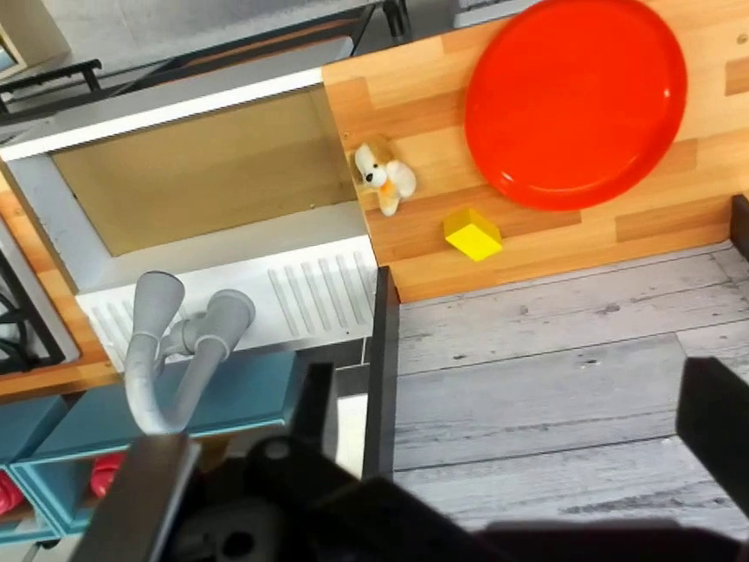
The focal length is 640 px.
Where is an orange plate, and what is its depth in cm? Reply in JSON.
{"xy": [574, 100], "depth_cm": 53.1}
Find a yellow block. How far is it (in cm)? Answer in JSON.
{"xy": [474, 234], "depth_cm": 56.8}
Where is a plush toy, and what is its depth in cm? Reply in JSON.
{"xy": [384, 176], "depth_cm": 53.9}
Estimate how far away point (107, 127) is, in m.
0.592
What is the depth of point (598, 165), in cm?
55.8
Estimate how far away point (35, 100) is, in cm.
98.0
